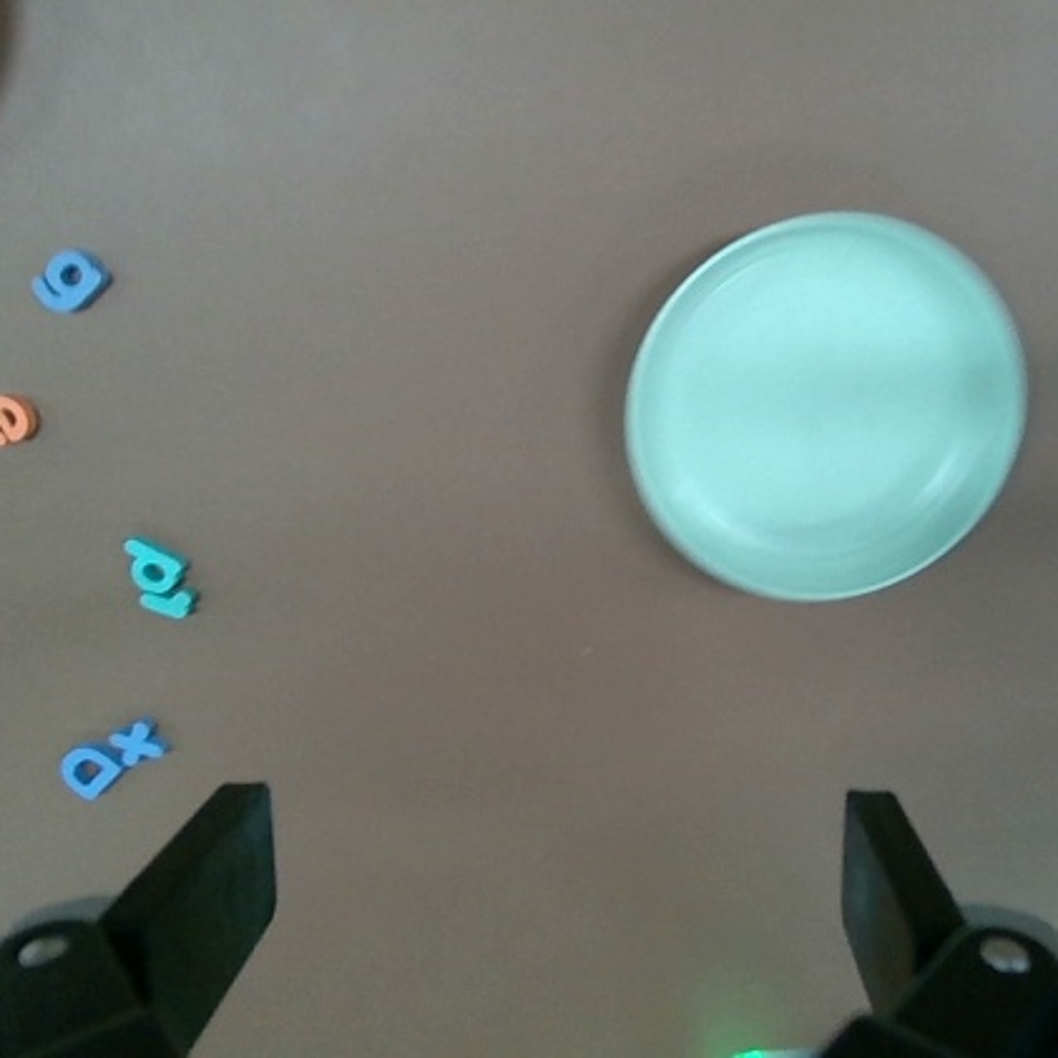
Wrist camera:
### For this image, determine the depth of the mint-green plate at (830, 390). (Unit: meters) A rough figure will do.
0.50

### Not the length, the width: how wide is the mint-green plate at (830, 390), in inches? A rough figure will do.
8

